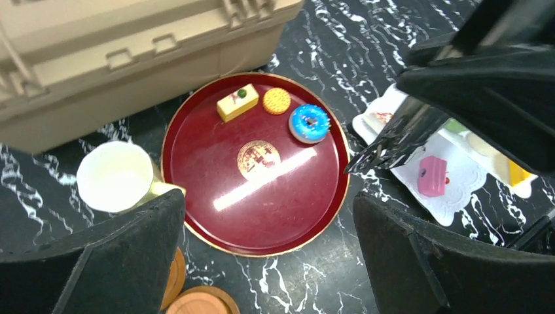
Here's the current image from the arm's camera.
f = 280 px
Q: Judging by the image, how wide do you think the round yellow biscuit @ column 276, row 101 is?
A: Roughly 4.8 centimetres.
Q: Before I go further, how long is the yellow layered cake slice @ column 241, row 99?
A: Roughly 7.2 centimetres.
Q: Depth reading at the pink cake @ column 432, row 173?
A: Roughly 48.9 centimetres.
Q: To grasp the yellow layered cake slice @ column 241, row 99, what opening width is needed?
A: Roughly 3.6 centimetres.
